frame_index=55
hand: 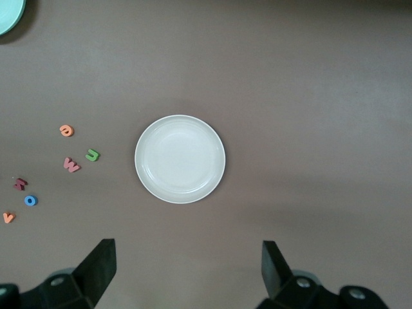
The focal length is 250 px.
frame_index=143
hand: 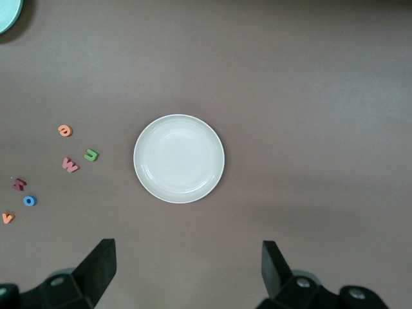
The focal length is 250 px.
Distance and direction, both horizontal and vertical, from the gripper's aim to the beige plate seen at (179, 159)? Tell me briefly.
Jog 4.9 centimeters to the left and 0.5 centimeters up.

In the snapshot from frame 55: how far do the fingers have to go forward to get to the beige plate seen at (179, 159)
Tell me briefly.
40.6 centimeters ahead.

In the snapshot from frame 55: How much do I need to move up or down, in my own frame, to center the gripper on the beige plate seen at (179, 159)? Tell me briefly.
Should be 0.4 centimeters up.

